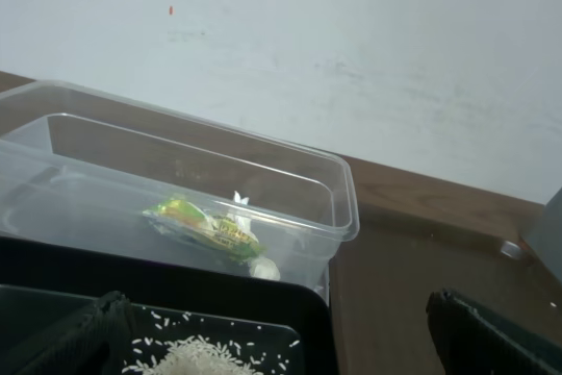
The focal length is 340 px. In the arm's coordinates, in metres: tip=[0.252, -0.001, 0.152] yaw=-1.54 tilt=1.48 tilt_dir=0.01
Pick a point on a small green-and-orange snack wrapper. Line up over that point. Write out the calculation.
Small green-and-orange snack wrapper: pixel (203, 224)
Spot straight below the gripper: below the image
Gap right in the image: about -0.035 m
Gap up in the image: about 0.137 m
Image right, in the arm's axes = (cos(yaw), sin(yaw)) = (cos(-1.54), sin(-1.54)) = (0.031, -1.000)
Image up, in the arm's axes = (-sin(yaw), cos(yaw)) = (1.000, 0.031)
Move = gap right * image right + gap up * image up = -0.035 * (0.031, -1.000) + 0.137 * (1.000, 0.031) = (0.136, 0.039) m
Goal = tip + move = (0.252, -0.001) + (0.136, 0.039) = (0.388, 0.038) m
Distance to move = sqrt(0.136^2 + 0.039^2) = 0.141 m
Lined up before the move (within 0.02 m)? 0.141 >= 0.02, so no
